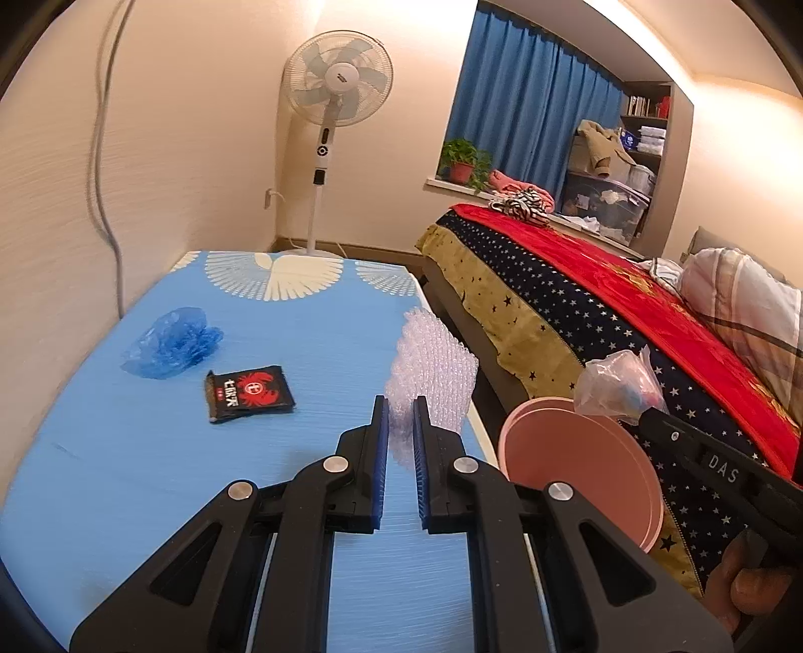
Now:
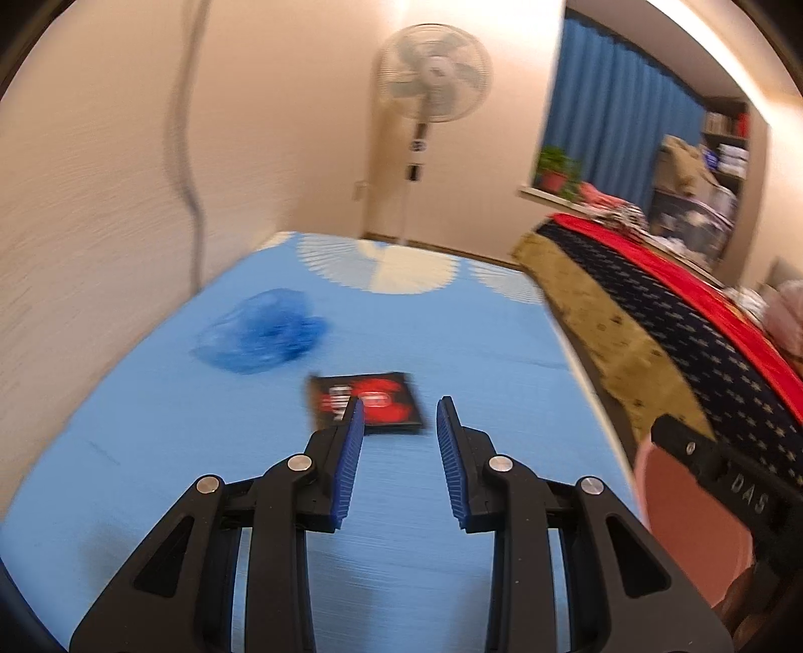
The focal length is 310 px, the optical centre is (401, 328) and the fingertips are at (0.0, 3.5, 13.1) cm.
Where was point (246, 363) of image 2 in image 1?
[161, 371]
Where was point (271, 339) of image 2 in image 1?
[179, 349]
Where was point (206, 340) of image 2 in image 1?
[131, 355]
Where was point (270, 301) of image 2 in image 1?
[175, 318]
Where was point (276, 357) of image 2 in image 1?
[182, 363]
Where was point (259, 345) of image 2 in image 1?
[170, 355]
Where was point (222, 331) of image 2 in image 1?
[142, 346]
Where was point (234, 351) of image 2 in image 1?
[152, 362]
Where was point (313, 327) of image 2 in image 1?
[209, 336]
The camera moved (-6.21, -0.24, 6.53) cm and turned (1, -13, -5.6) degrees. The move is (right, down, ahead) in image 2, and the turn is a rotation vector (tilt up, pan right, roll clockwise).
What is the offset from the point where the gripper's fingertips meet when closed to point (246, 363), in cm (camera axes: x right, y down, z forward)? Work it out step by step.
In image 1: (161, 371)
Lens distortion: too large to triangulate
Depth by eye ~ 23.5 cm
Right of the camera ~ -12.9 cm
Down from the camera ~ 3.0 cm
Offset = (right, down, depth) - fingertips = (-12.9, 3.0, 23.5) - (0.0, 3.5, 13.1) = (-12.9, -0.5, 10.4) cm
If I closed now, would that point be between the fingertips? no
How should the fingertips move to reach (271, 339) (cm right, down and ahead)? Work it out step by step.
In image 1: (179, 349)
Lens distortion: too large to triangulate
Depth by eye ~ 25.8 cm
Right of the camera ~ -11.5 cm
Down from the camera ~ 1.0 cm
Offset = (right, down, depth) - fingertips = (-11.5, 1.0, 25.8) - (0.0, 3.5, 13.1) = (-11.5, -2.5, 12.7) cm
If I closed now, would that point be between the fingertips? no
